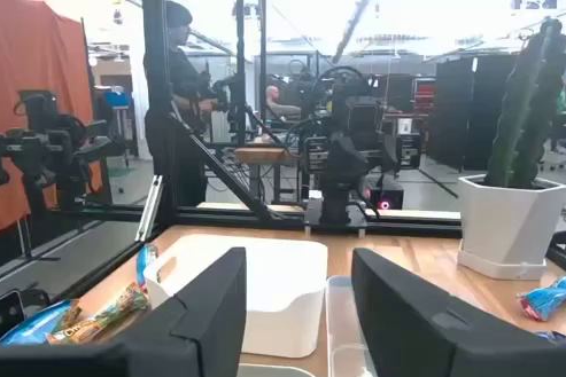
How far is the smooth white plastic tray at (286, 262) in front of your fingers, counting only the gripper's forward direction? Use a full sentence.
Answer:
Depth-wise, along the approach, the smooth white plastic tray at (286, 262) lies in front of the fingers by 34.4 cm.
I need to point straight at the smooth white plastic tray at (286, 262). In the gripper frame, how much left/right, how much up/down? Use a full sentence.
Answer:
The in-plane displacement from the gripper axis to the smooth white plastic tray at (286, 262) amounts to 0.9 cm right and 19.0 cm down.
